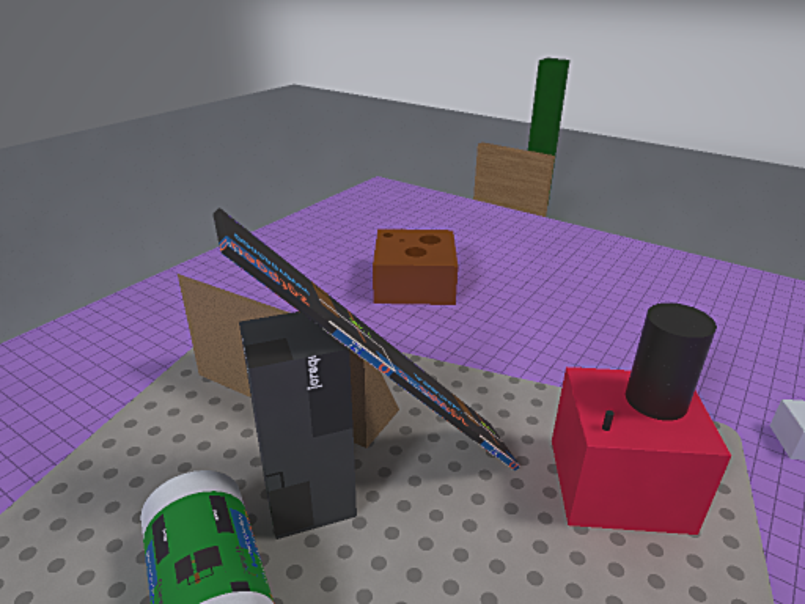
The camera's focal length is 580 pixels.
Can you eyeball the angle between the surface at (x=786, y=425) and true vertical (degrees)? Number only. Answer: 0
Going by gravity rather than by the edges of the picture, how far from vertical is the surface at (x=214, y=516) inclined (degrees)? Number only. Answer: 68
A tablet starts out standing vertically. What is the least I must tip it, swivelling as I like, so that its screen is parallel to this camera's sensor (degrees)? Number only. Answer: 31
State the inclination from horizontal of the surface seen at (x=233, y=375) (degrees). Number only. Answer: 90
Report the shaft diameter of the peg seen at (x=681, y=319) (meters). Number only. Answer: 0.034
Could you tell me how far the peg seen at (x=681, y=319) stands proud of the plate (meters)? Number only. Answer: 0.055
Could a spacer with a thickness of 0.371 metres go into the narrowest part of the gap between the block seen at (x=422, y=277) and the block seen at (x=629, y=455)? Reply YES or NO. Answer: NO.
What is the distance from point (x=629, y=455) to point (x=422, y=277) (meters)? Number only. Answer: 0.268
